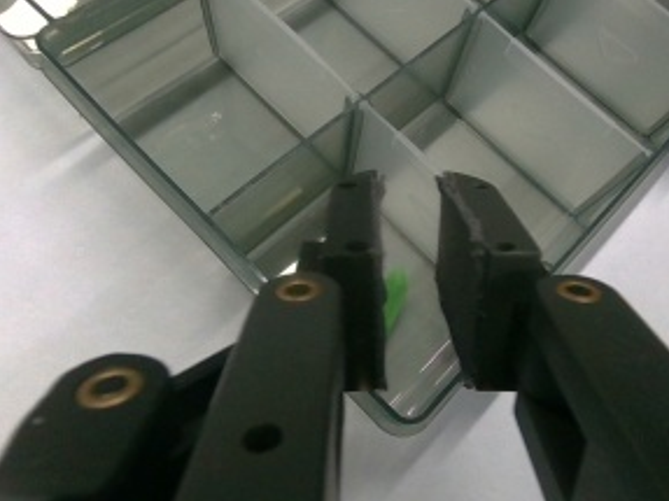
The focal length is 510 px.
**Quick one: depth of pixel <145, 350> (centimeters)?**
Roughly 14.5 centimeters from the viewpoint.

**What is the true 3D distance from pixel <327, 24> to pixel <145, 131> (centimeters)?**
Around 7.6 centimeters, point to point.

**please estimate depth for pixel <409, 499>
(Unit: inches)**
Depth: 5.3 inches.

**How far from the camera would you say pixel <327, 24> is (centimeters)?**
18.9 centimeters.

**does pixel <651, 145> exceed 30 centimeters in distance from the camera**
Nope

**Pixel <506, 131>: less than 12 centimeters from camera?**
Nope

